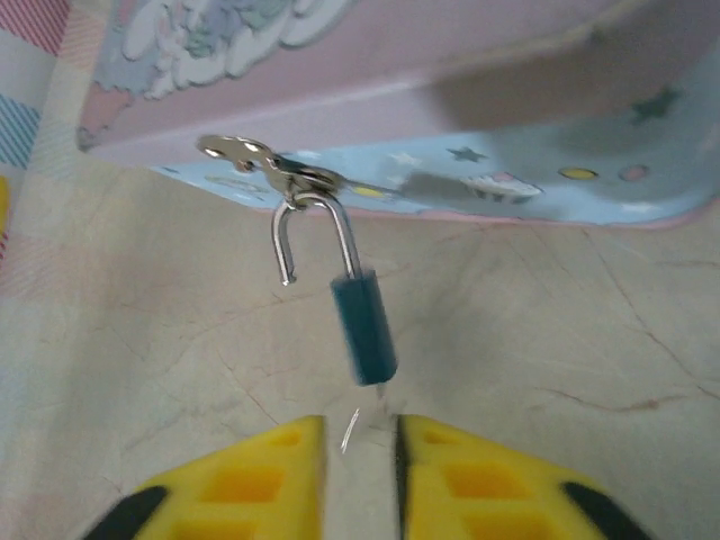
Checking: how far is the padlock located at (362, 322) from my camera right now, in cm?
10.2 cm.
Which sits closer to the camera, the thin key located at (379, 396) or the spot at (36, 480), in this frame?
The thin key located at (379, 396).
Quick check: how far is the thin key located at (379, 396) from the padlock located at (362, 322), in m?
0.046 m.
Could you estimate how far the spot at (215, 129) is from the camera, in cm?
9.2 cm.
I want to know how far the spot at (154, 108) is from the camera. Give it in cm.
11.0 cm.
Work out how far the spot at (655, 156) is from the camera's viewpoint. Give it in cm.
6.9 cm.
